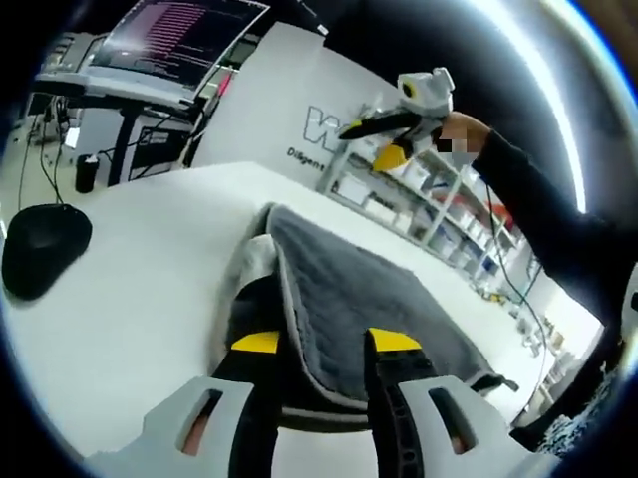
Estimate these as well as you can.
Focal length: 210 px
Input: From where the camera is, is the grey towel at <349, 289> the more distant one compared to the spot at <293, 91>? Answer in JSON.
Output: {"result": false}
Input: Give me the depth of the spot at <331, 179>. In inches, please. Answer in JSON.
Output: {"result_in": 86.1}
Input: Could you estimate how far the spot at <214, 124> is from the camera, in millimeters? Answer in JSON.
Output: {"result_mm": 2179}
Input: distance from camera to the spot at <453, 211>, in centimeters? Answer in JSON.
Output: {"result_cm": 286.5}
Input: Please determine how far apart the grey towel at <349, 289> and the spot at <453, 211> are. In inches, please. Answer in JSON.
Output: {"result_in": 132.3}
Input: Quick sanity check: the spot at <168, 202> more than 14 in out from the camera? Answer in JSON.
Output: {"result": false}
